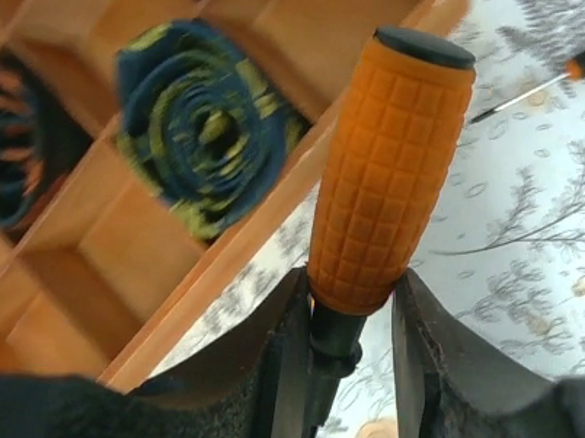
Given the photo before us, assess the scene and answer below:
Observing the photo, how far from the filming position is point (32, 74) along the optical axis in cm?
29.6

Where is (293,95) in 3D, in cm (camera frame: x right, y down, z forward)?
(0.1, -5.7, 26.5)

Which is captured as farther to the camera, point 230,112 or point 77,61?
point 77,61

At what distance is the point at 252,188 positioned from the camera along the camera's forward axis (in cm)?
26.6

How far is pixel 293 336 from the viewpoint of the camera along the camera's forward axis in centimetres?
10.5

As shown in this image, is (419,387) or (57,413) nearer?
(57,413)

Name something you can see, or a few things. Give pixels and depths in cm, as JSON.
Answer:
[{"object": "orange-handled screwdriver", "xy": [384, 146], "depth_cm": 11.2}]

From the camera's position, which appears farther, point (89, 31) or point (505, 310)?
point (89, 31)

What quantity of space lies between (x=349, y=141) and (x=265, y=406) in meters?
0.058

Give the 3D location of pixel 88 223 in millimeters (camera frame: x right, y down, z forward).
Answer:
(-120, 2, 351)

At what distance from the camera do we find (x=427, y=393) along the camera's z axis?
0.246 feet

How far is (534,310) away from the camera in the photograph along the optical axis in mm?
270

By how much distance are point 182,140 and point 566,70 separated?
189 mm

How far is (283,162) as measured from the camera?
0.843 feet

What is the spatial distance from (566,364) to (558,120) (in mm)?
119

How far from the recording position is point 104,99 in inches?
12.81

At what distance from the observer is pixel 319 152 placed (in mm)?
267

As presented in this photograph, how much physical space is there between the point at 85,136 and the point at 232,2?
0.103m
